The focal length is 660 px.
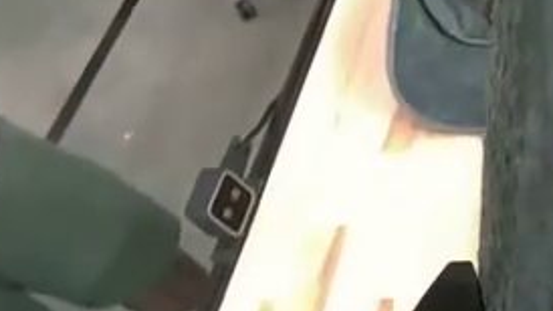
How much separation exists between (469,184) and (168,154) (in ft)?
5.175

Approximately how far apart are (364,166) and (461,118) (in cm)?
9.3

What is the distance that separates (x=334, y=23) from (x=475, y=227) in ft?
0.964

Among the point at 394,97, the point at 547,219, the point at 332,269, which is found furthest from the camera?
the point at 394,97

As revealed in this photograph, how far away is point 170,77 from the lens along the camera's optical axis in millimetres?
2224

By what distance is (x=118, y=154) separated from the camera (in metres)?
2.133

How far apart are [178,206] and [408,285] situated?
143.5 centimetres

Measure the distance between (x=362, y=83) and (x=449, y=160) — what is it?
0.435 ft

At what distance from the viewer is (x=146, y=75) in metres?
2.288

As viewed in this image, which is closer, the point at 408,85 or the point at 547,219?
the point at 547,219

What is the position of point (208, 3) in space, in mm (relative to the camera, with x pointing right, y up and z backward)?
(-212, 515, -2355)

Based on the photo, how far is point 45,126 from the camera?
2398 millimetres

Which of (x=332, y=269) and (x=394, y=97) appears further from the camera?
(x=394, y=97)

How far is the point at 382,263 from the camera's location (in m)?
0.505

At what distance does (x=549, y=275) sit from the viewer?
63 millimetres

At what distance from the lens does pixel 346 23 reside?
2.217 ft

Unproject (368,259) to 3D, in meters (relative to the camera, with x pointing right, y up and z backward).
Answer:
(0.073, -0.082, -0.512)

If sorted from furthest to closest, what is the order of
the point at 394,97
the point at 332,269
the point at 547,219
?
1. the point at 394,97
2. the point at 332,269
3. the point at 547,219

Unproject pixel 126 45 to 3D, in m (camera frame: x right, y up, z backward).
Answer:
(-0.495, 0.376, -2.451)

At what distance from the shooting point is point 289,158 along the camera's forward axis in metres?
0.611

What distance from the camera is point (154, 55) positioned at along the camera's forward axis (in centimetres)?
233.0

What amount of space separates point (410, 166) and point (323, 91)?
0.444 ft
